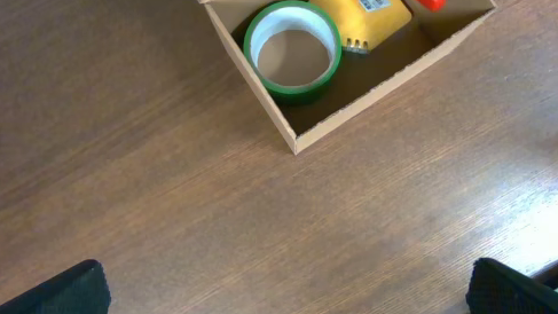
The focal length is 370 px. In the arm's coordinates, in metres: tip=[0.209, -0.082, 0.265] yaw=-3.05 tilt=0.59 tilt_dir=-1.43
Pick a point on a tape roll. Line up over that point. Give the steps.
Tape roll: at (290, 15)
Where the gripper would land: (300, 218)
Error right in the picture ≈ -0.010 m
Error up in the picture ≈ 0.196 m
Picture right, in the arm's axes = (cos(yaw), sin(yaw)) = (cos(-3.05), sin(-3.05)) = (-0.996, -0.091)
Picture up, in the arm's axes = (-sin(yaw), cos(yaw)) = (0.091, -0.996)
Move = error right · picture right + error up · picture up = -0.010 · (-0.996, -0.091) + 0.196 · (0.091, -0.996) = (0.028, -0.194) m
Goal = tip + move = (0.209, -0.082) + (0.028, -0.194) = (0.237, -0.276) m
Length of the move = √(0.028² + (-0.194)²) = 0.196 m
Lined up already (within 0.02 m)? 0.196 ≥ 0.02, so no
